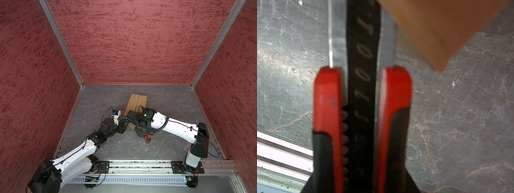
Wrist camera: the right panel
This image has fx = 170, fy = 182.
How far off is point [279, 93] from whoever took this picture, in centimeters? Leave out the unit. 20.9
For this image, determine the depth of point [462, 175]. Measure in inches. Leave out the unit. 14.7
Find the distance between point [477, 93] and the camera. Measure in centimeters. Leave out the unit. 29.4
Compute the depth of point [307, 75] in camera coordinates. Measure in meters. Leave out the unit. 0.209
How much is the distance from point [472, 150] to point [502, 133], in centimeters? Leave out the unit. 5.8
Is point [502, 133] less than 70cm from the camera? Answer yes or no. yes
